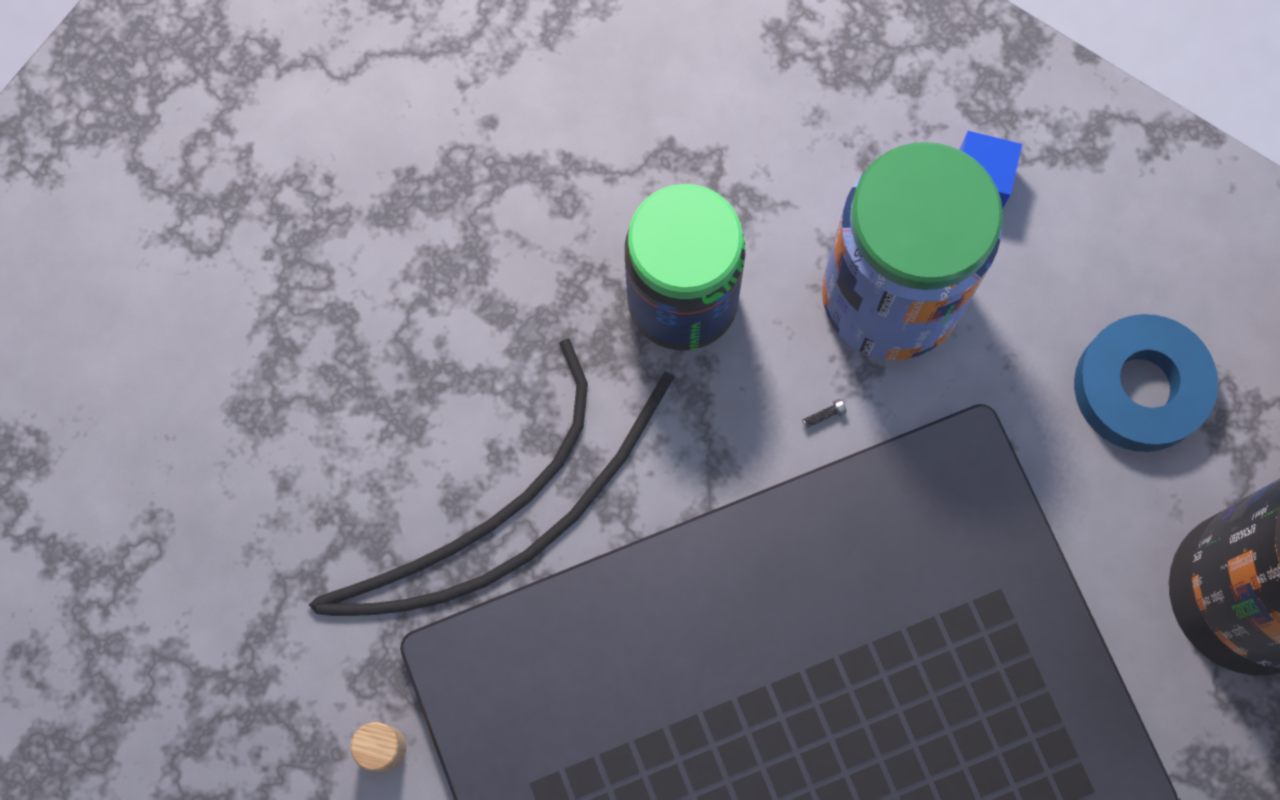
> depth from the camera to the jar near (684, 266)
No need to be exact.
Roughly 80 cm from the viewpoint.
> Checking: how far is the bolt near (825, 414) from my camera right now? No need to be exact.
88 cm from the camera.
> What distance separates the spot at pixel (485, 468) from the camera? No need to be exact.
89 cm, roughly.
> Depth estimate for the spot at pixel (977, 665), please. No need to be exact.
Maybe 84 cm.
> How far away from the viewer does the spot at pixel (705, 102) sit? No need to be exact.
Looks like 94 cm.
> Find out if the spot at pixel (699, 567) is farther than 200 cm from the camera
no
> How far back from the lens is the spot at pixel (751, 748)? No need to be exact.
Estimated at 83 cm.
